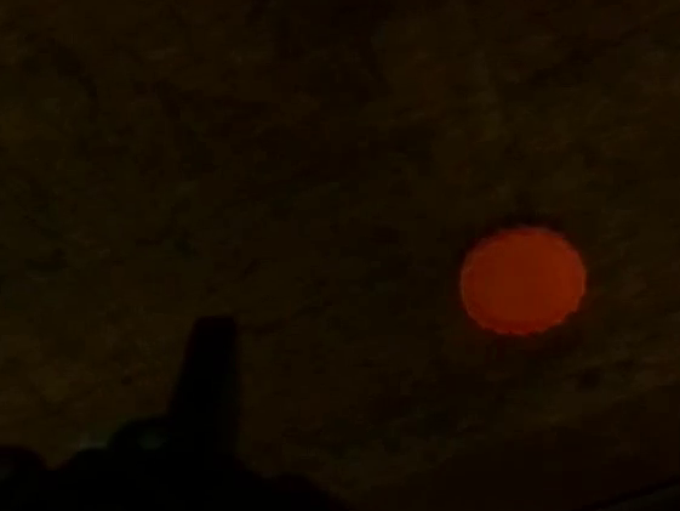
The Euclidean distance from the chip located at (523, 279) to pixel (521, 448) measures 6.5 centimeters.
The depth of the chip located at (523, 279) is 22.6 centimeters.
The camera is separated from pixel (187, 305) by 23.9 centimeters.
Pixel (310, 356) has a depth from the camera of 24.8 centimeters.
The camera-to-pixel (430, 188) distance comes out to 21.6 centimeters.
